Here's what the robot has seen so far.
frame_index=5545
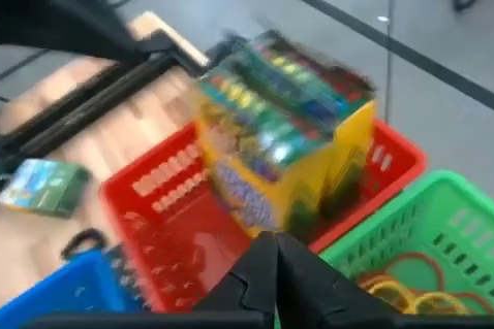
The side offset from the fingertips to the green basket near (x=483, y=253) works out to 4.1 in right.
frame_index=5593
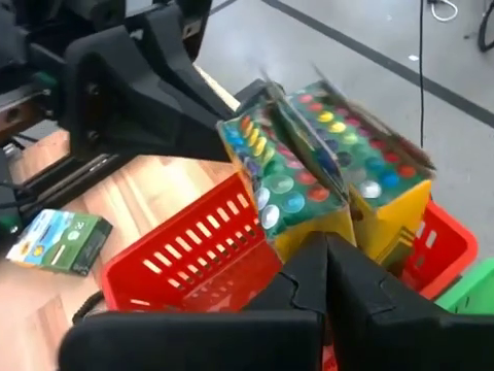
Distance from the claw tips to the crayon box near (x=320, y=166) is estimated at 1.1 in.
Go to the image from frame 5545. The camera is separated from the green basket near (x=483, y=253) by 6.4 in.
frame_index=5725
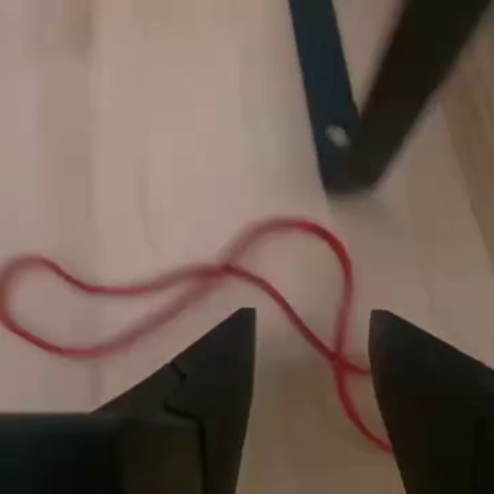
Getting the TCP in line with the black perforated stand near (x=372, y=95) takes 0.3 in right and 2.1 in up.
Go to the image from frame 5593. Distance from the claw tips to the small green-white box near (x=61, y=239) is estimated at 16.8 in.
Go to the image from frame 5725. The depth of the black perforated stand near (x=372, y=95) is 3.3 in.
